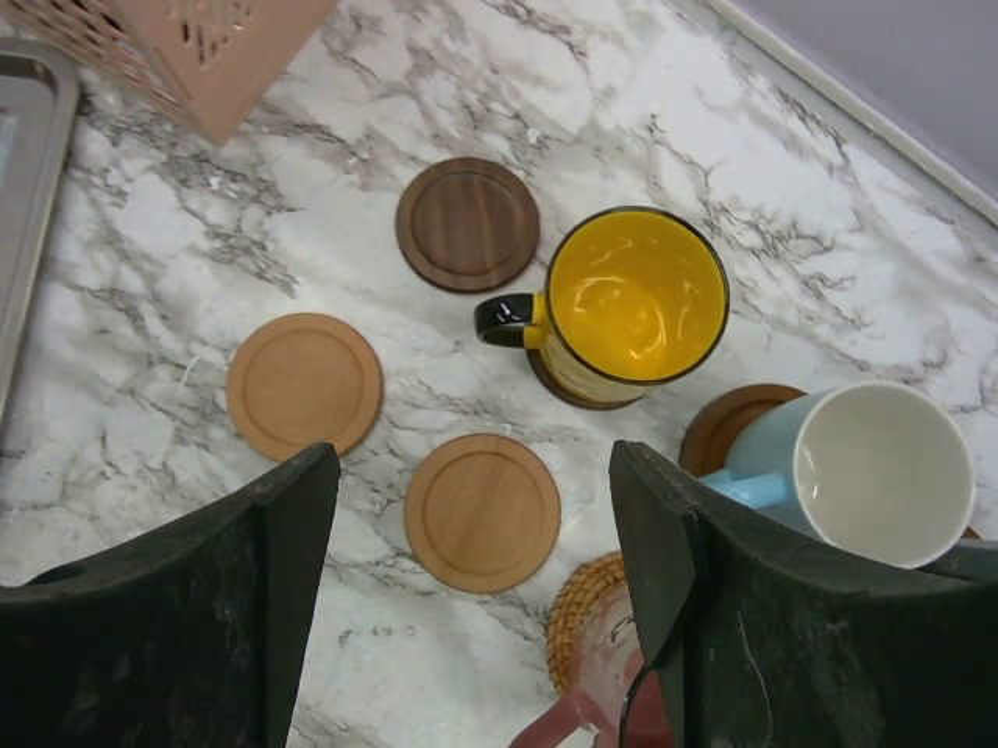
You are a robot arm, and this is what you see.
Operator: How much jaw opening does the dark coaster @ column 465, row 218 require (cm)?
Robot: 9 cm
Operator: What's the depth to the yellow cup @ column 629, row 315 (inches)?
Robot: 15 in
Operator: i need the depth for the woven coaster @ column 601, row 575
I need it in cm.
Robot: 35 cm
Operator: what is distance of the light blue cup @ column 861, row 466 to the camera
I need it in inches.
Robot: 13 in
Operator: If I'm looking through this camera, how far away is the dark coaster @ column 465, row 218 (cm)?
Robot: 38 cm
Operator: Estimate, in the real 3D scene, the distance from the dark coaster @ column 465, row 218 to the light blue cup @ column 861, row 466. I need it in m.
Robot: 0.27 m
